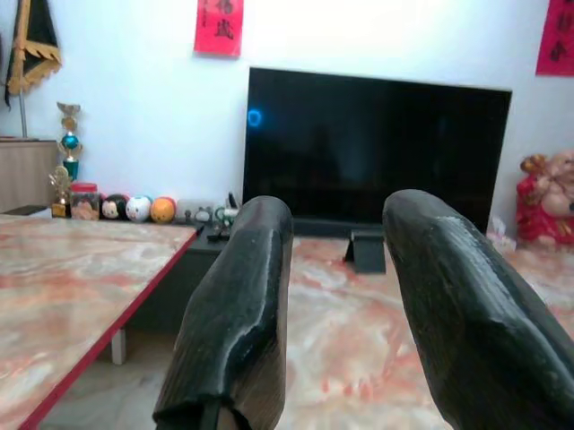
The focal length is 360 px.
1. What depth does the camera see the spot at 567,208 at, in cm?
around 144.3 cm
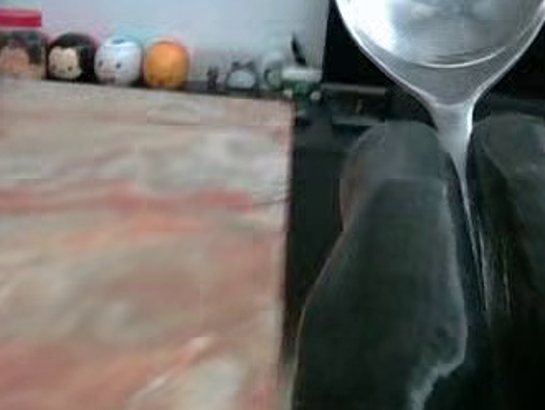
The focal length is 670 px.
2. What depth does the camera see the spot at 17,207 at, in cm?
around 55.4 cm
